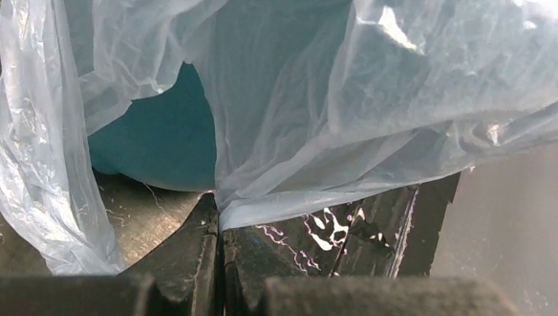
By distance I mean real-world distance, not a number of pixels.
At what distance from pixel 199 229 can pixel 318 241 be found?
0.308 m

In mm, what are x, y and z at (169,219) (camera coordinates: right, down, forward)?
(-86, 48, 314)

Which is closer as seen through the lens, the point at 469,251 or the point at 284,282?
the point at 284,282

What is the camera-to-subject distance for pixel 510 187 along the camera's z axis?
25.83 inches

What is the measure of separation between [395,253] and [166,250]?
0.407 meters

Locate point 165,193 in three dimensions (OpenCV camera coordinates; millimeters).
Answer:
(-89, 28, 317)

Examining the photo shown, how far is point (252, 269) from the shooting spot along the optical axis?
81mm

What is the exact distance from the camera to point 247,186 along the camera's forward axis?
11.3cm

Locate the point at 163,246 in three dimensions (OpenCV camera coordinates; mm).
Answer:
(-27, 21, 95)

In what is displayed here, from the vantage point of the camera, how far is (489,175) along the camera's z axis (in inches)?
24.67

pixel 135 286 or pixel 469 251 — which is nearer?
pixel 135 286

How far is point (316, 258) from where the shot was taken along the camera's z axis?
0.395 metres

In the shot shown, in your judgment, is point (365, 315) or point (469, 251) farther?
point (469, 251)

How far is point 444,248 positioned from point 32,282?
1.775ft

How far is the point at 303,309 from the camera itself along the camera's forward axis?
0.033m

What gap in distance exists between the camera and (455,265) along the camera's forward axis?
521 millimetres

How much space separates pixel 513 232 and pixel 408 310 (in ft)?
2.224

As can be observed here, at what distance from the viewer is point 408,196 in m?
0.504

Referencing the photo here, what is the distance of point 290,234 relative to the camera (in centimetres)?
38.3

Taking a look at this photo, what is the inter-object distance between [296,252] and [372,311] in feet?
1.171

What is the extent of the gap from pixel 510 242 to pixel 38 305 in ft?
2.235
